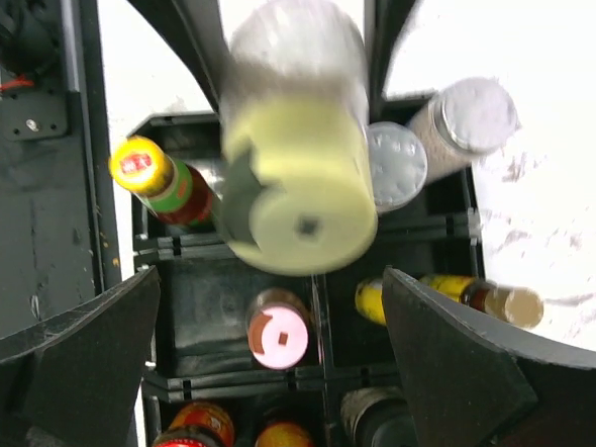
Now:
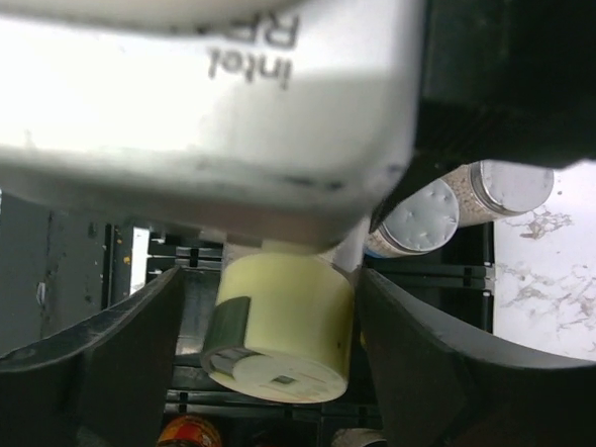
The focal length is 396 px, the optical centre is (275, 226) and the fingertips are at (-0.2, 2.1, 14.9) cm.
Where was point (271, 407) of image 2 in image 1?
[274, 381]
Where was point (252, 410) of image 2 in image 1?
[255, 387]
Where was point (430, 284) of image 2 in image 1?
[415, 238]
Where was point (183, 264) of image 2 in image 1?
[167, 255]
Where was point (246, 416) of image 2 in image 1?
[251, 393]
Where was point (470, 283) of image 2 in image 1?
[453, 232]
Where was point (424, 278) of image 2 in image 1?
[408, 233]
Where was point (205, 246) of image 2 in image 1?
[187, 232]
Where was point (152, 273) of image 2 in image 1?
[139, 269]
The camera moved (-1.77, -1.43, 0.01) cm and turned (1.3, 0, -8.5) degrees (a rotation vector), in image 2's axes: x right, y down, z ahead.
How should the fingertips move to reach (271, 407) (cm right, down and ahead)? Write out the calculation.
In image 1: (274, 381)
Lens distortion: small
Without the rotation = (274, 381) rotated by (-1.3, 0, 8.5) degrees = (250, 390)
Parallax in x = 250 - 271 = -21 px
Pixels from centre = 250 - 275 = -25 px
Depth = (focal length * move right - pixels from centre * move ahead) / parallax = (396 * (-1.77) - (-25) * 0.01) / (-21) = (-700.92 - (-0.25)) / (-21) = -700.67 / (-21) = 33.4 cm
Right of the camera = (x - centre x) * depth / focal length = (271 - 275) * 33.4 / 396 = -0.3 cm
Down from the camera = (y - centre y) * depth / focal length = (407 - 226) * 33.4 / 396 = 15.3 cm
Offset = (right, down, depth) - fingertips = (-0.3, 15.3, 33.4) - (-0.2, 2.1, 14.9) = (-0.1, 13.2, 18.5) cm
Between the fingers? no
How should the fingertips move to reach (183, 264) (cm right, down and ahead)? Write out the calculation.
In image 1: (167, 255)
Lens distortion: small
Without the rotation = (167, 255) rotated by (-1.3, 0, 8.5) degrees = (163, 248)
Parallax in x = 163 - 183 = -20 px
Pixels from centre = 163 - 275 = -112 px
Depth = (focal length * move right - pixels from centre * move ahead) / parallax = (396 * (-1.77) - (-112) * 0.01) / (-20) = (-700.92 - (-1.12)) / (-20) = -699.8 / (-20) = 35.0 cm
Right of the camera = (x - centre x) * depth / focal length = (183 - 275) * 35.0 / 396 = -8.1 cm
Down from the camera = (y - centre y) * depth / focal length = (264 - 226) * 35.0 / 396 = 3.4 cm
Offset = (right, down, depth) - fingertips = (-8.1, 3.4, 35.0) - (-0.2, 2.1, 14.9) = (-7.9, 1.3, 20.1) cm
Between the fingers? no
